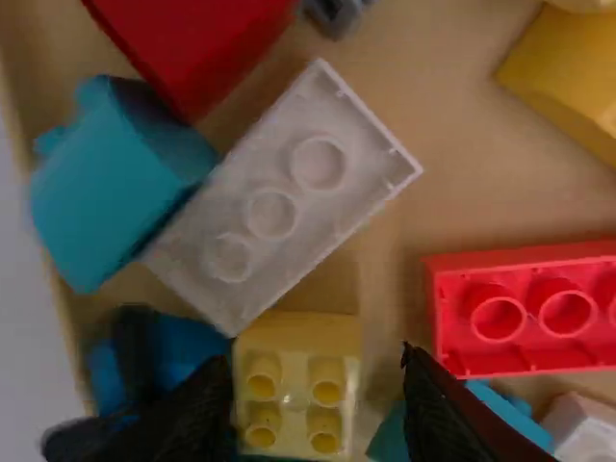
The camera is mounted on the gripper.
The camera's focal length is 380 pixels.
axial distance tip to the red block @ (529, 308) (mm) ... 5
the long white block @ (289, 197) up/down from approach axis (gripper frame) (mm; count up as positive) ... +42
fingers to the long white block @ (289, 197) forward along the gripper's axis (mm) ... 11
the small yellow block @ (296, 373) lateral displacement from the gripper axis (mm; count left as positive) ... +5
